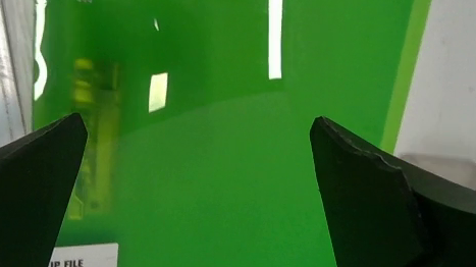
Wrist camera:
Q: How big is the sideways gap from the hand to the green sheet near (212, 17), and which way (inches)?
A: right by 0.2 inches
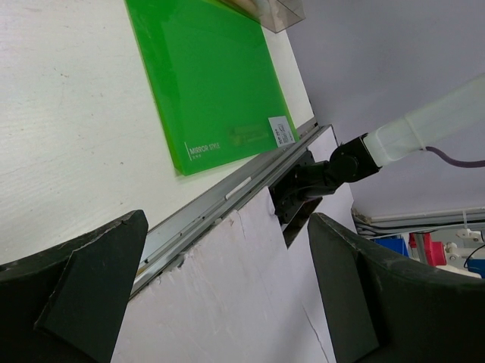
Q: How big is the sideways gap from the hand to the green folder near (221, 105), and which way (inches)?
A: left by 0.7 inches
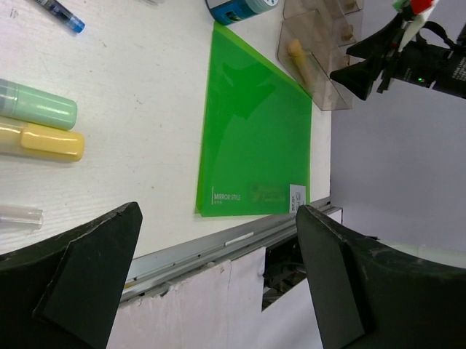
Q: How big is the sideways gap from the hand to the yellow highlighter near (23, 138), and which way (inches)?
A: left by 5.3 inches
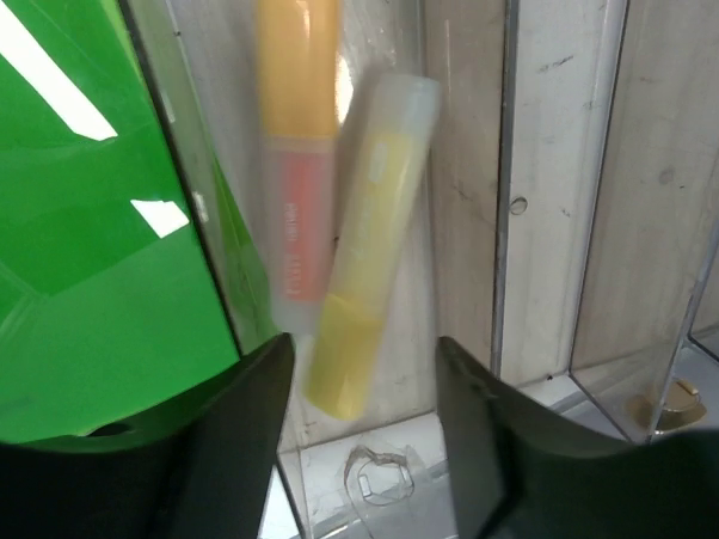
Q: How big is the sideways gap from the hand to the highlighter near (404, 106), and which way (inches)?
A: right by 0.5 inches
